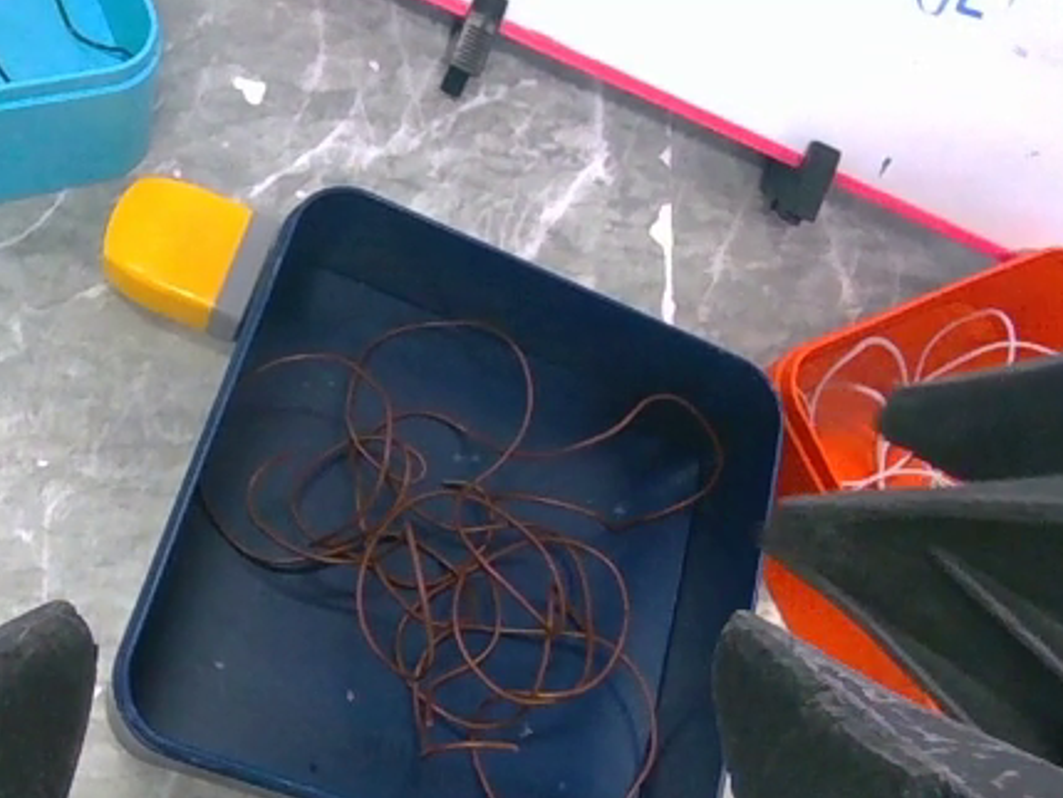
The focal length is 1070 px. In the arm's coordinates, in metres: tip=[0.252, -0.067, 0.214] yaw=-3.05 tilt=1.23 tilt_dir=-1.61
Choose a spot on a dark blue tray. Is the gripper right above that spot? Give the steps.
Dark blue tray: at (258, 700)
Going straight down, the gripper lands at: (200, 747)
Gap right in the image ≈ 0.016 m
Gap up in the image ≈ 0.016 m
Image right, in the arm's axes = (cos(yaw), sin(yaw)) = (cos(-3.05), sin(-3.05)) = (-0.996, -0.091)
Image up, in the arm's axes = (-sin(yaw), cos(yaw)) = (0.091, -0.996)
Move = gap right × image right + gap up × image up = 0.016 × (-0.996, -0.091) + 0.016 × (0.091, -0.996) = (-0.014, -0.017) m
Goal = tip + move = (0.252, -0.067) + (-0.014, -0.017) = (0.238, -0.084) m
Distance to move = √((-0.014)² + (-0.017)²) = 0.022 m
Lined up (within 0.02 m)? 0.022 ≥ 0.02, so no
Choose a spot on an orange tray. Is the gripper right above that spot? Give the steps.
Orange tray: at (945, 335)
Going straight down, the gripper lands at: (200, 747)
Gap right in the image ≈ 0.300 m
Gap up in the image ≈ 0.184 m
Image right, in the arm's axes = (cos(yaw), sin(yaw)) = (cos(-3.05), sin(-3.05)) = (-0.996, -0.091)
Image up, in the arm's axes = (-sin(yaw), cos(yaw)) = (0.091, -0.996)
Move = gap right × image right + gap up × image up = 0.300 × (-0.996, -0.091) + 0.184 × (0.091, -0.996) = (-0.282, -0.211) m
Goal = tip + move = (0.252, -0.067) + (-0.282, -0.211) = (-0.030, -0.278) m
Distance to move = √((-0.282)² + (-0.211)²) = 0.352 m
Lined up (within 0.02 m)? 0.352 ≥ 0.02, so no
